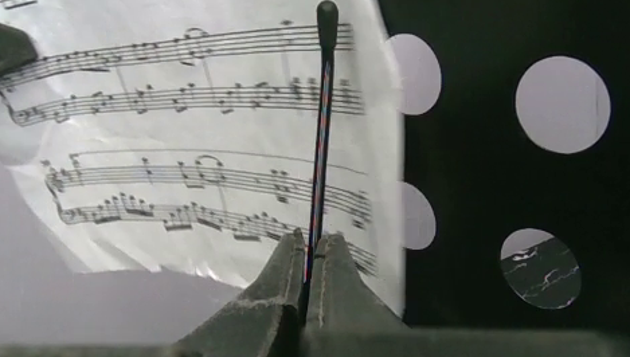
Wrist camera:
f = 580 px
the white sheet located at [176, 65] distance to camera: 0.219m
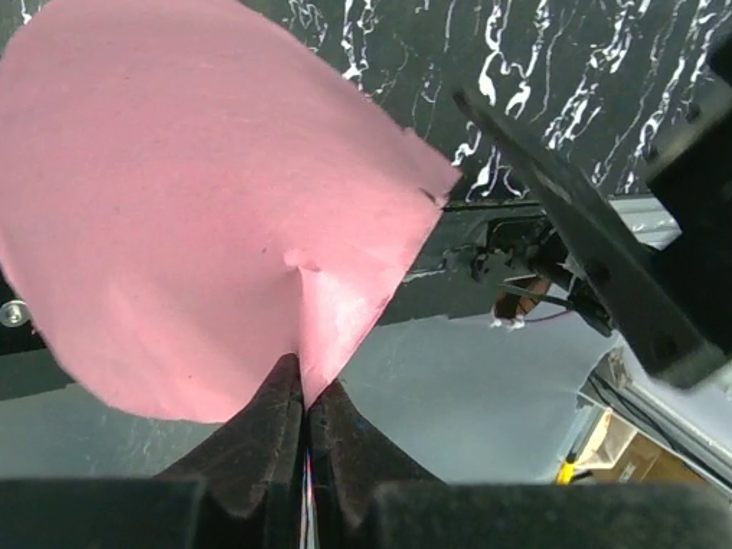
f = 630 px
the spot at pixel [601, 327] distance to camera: 0.619m
